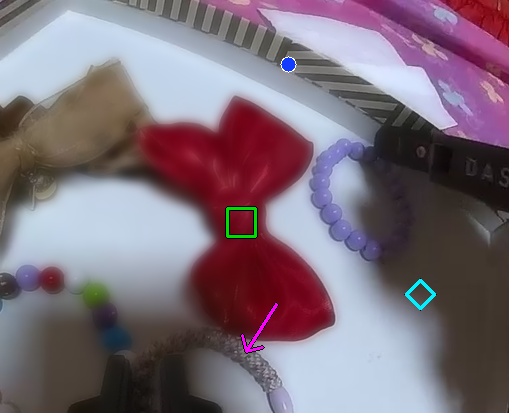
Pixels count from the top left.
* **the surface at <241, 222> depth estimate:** 6.1 inches
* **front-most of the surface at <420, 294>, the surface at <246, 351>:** the surface at <246, 351>
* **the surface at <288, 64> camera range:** 8.9 inches
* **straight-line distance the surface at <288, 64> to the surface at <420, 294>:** 5.6 inches
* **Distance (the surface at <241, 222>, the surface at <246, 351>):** 1.9 inches
